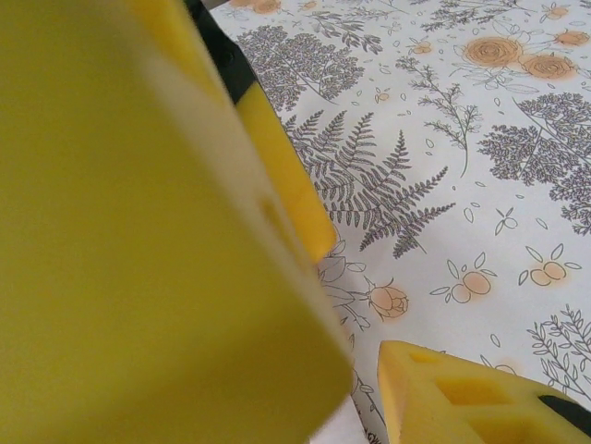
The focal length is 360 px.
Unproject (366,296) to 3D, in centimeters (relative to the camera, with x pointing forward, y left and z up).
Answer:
(18.6, -3.5, -3.9)

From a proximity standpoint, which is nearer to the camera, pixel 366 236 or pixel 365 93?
pixel 366 236

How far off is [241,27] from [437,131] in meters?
0.25

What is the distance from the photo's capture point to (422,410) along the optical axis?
64 millimetres

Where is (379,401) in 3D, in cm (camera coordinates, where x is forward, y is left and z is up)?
(15.8, -3.6, -7.9)

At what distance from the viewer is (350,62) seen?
0.30 metres

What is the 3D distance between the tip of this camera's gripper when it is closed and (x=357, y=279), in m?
0.10

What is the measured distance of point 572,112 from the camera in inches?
8.96

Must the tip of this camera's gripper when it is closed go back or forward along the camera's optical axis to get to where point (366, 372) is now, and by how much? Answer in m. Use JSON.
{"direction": "forward", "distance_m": 0.073}

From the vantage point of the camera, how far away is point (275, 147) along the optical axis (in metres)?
0.12

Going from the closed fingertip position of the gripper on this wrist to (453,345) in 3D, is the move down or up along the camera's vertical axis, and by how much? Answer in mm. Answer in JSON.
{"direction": "down", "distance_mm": 21}

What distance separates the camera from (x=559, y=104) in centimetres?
23.4

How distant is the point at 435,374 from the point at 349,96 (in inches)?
9.60

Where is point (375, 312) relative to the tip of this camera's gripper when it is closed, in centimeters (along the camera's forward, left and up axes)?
(8.8, -3.8, -1.0)

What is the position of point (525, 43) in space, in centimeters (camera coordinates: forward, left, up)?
(27.3, -17.5, 13.6)

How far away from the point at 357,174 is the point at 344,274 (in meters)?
0.07

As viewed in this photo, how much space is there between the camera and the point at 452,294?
17.8 centimetres

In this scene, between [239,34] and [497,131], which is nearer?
[497,131]

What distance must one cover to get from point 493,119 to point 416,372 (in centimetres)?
21.9

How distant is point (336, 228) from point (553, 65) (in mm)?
201

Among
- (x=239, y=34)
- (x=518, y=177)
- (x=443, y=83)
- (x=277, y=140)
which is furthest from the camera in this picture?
(x=239, y=34)

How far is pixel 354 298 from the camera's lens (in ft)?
0.61

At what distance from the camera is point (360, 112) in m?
0.27

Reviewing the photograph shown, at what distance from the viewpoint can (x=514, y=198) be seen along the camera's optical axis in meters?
0.20

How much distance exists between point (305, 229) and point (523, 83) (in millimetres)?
223

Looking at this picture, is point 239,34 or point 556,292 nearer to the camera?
point 556,292

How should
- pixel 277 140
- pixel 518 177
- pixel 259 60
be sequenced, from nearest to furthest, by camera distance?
pixel 277 140
pixel 518 177
pixel 259 60
